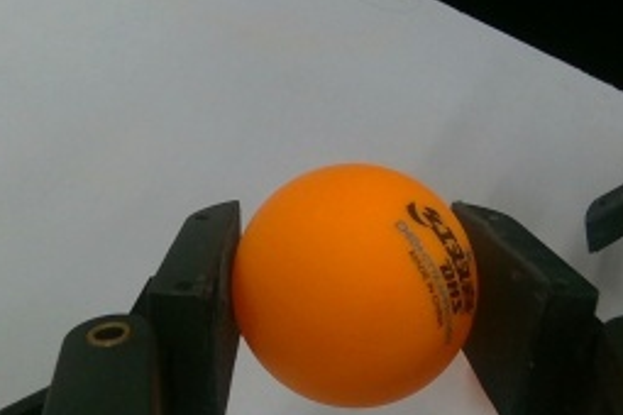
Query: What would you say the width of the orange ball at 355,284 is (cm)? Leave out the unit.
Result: 4.0
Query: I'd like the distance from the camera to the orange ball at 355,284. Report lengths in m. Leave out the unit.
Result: 0.080
